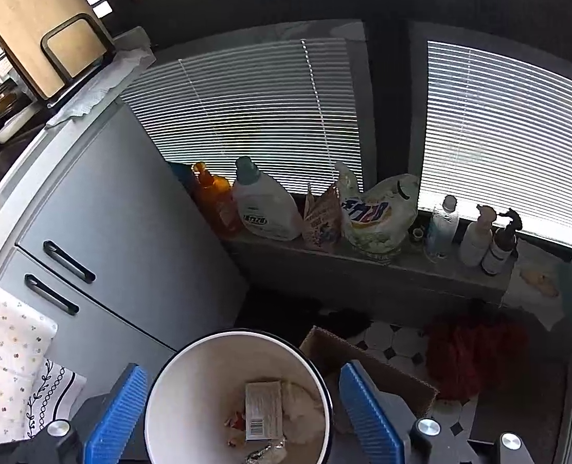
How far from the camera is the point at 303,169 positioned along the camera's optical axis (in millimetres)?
754

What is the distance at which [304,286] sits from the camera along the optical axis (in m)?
0.973

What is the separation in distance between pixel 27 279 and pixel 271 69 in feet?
1.817

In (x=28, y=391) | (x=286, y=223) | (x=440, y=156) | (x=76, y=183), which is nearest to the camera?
(x=28, y=391)

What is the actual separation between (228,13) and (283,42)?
11.0 cm

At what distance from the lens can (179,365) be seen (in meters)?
0.370

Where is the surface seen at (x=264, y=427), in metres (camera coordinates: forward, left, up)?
(0.454, 0.028, -0.324)

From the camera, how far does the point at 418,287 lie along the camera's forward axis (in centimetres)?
76.0

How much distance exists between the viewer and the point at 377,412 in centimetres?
8.1

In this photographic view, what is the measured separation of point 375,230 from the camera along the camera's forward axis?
64.9 centimetres

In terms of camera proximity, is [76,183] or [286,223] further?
[286,223]

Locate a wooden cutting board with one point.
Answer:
(36,16)

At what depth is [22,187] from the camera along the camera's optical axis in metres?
0.326

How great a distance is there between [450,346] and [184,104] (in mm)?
894

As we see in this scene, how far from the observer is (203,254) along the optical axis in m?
0.802

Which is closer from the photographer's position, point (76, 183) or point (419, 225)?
point (76, 183)

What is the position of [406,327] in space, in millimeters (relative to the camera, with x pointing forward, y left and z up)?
(989, -419, -306)

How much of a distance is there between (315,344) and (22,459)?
2.147 ft
